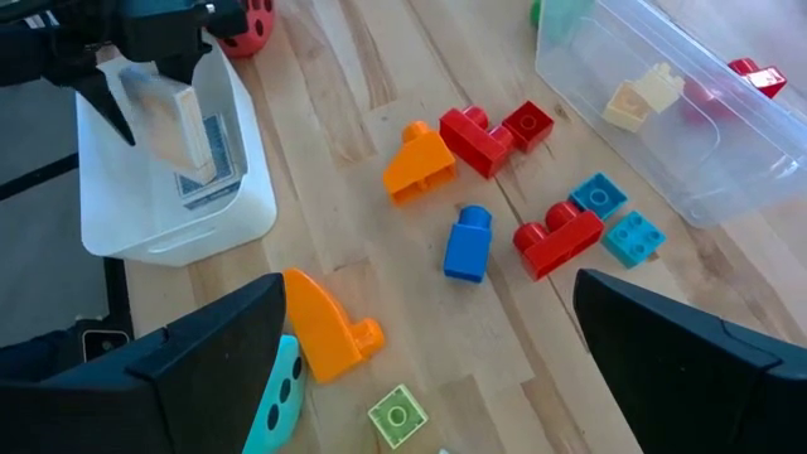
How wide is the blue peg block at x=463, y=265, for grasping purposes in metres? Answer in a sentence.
For the blue peg block at x=463, y=265, the width is 0.031 m.
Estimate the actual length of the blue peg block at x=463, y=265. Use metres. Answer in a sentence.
From one end to the other, the blue peg block at x=463, y=265 is roughly 0.062 m.
